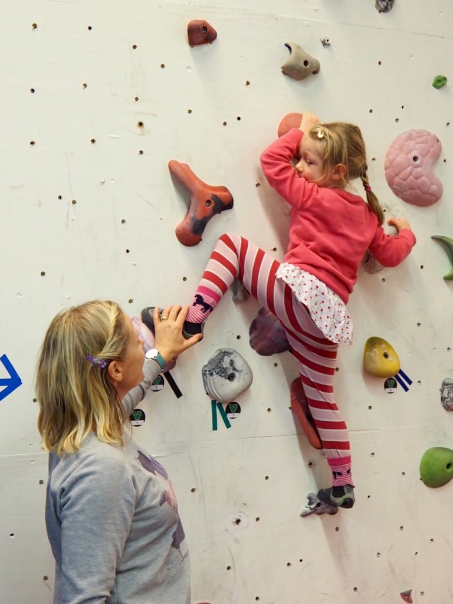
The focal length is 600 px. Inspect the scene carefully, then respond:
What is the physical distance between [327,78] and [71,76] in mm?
633

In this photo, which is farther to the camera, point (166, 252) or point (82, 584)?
point (166, 252)

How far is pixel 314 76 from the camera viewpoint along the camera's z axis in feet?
4.90

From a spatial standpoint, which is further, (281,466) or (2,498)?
(281,466)

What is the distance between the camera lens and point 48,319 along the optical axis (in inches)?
50.6

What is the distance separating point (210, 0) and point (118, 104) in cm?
34

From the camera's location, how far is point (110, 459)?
906mm

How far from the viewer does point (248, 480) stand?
57.2 inches

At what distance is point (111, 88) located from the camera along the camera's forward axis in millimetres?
1312

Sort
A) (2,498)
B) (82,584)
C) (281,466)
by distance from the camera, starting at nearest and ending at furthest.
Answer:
1. (82,584)
2. (2,498)
3. (281,466)

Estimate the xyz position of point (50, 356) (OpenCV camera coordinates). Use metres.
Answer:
(-0.28, 0.09, 0.96)

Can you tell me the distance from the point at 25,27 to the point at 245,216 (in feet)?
2.04

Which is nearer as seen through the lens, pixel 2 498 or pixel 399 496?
pixel 2 498

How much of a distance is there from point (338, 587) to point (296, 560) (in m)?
0.16

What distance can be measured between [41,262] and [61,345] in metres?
0.39

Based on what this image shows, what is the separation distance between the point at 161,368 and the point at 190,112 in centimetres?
59

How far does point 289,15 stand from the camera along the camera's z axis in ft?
4.77

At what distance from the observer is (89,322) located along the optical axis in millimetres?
951

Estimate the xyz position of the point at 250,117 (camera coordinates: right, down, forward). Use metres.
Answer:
(0.06, -0.44, 1.43)

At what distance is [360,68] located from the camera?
1530 mm

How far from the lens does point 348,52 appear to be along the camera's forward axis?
1.52 meters

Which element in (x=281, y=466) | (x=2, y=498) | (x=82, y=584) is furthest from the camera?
(x=281, y=466)

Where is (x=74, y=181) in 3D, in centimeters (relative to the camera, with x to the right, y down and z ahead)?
(-33, -26, 129)
